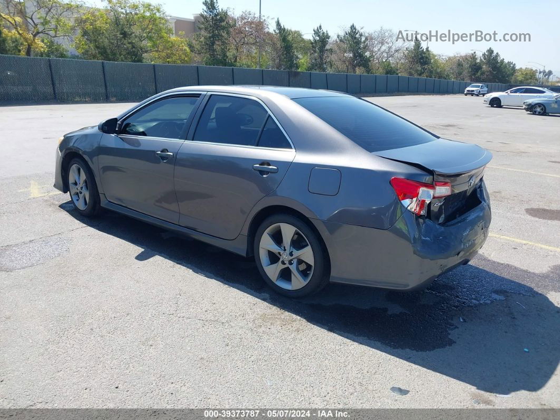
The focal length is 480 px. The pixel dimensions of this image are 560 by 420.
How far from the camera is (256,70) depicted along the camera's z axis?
39.9 m

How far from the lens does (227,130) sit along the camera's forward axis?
14.0 feet

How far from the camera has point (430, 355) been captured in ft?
10.3

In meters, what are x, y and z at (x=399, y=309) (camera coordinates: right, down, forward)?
(0.94, 0.79, 3.77)

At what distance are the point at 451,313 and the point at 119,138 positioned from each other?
3.70 metres

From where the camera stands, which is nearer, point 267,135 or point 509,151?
point 267,135

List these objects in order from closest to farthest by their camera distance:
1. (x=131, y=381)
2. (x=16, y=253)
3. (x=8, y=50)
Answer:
1. (x=131, y=381)
2. (x=16, y=253)
3. (x=8, y=50)

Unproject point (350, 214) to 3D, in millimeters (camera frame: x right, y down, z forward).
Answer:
(491, 29, 3334)

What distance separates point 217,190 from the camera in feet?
13.5

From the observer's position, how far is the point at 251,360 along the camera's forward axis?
10.0 ft

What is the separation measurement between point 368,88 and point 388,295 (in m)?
51.8

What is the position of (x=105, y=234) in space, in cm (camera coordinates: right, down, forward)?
(-192, 27, 527)

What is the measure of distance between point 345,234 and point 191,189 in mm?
1630

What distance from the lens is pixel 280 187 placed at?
3.65 m

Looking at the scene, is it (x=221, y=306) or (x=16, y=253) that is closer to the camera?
(x=221, y=306)

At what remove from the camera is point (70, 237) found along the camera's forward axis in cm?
514

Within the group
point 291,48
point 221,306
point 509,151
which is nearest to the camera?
point 221,306

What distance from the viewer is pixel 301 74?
44.2m

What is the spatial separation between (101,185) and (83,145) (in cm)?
54

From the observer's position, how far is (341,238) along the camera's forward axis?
3.41m

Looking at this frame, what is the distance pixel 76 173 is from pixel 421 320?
4283 millimetres

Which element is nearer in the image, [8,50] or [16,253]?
[16,253]

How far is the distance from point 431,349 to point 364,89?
5184 centimetres
